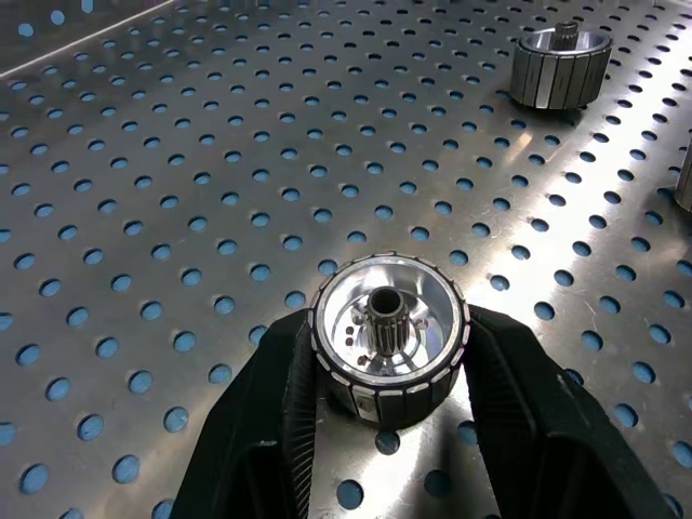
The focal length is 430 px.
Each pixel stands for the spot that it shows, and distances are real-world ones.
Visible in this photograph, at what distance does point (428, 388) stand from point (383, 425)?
0.022 metres

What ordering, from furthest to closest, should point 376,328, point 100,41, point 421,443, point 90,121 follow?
point 100,41 > point 90,121 > point 421,443 > point 376,328

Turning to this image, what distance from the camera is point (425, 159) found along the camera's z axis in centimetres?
18.0

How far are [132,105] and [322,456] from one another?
0.184 m

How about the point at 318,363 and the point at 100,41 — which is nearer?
the point at 318,363

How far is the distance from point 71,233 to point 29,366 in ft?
0.177

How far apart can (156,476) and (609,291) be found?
0.148 m

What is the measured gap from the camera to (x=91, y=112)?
0.199 m

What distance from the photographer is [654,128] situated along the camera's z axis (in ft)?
0.648

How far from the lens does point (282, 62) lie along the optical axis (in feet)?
0.755

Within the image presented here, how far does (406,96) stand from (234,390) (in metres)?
0.181

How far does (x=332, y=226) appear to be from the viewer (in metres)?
0.157

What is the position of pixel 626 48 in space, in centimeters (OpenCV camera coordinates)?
(16.0, -12.3, 24.2)

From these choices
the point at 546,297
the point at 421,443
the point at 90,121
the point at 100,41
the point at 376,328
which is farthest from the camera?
the point at 100,41

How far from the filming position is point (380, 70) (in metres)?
0.223

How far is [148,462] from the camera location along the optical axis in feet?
0.362

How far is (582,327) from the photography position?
0.438 feet

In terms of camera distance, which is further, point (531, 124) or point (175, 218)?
point (531, 124)

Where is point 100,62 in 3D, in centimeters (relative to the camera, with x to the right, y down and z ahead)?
(-13.3, -10.8, 22.7)

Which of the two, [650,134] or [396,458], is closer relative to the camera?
[396,458]

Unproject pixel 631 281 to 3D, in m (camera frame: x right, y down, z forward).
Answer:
(0.098, 0.007, 0.146)

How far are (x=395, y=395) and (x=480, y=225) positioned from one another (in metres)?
0.092

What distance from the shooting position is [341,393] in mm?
98
